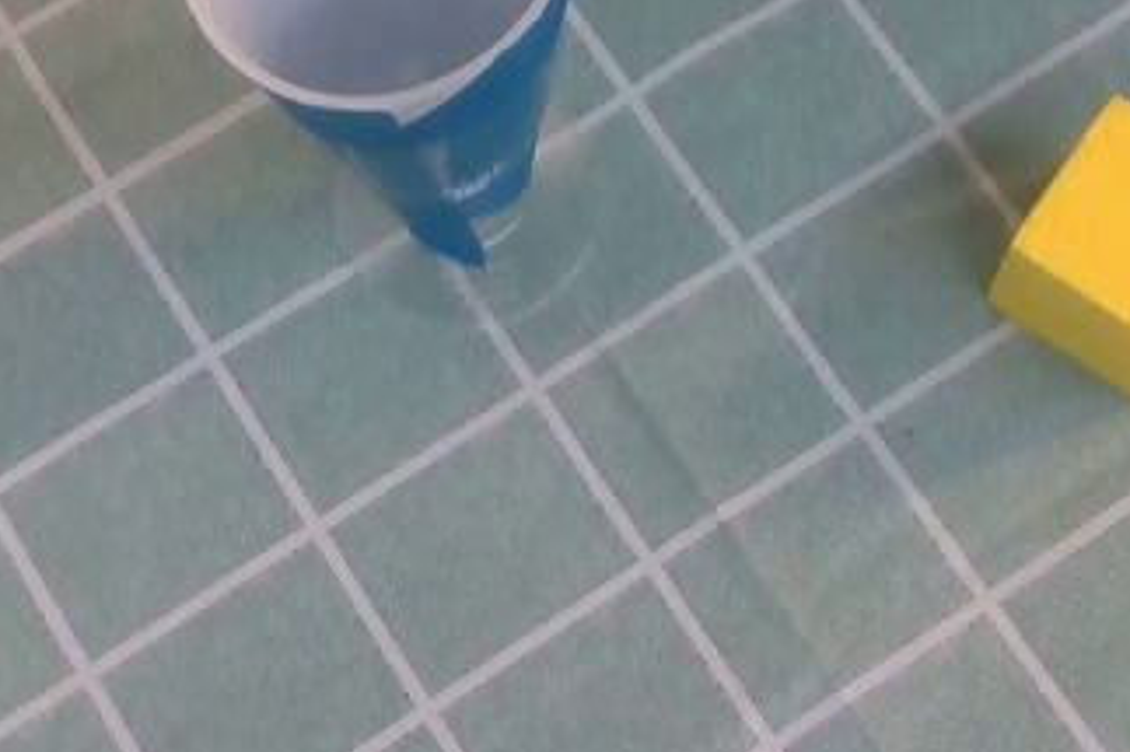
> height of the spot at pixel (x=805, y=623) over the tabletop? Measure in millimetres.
0 mm
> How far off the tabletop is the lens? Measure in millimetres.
390 mm
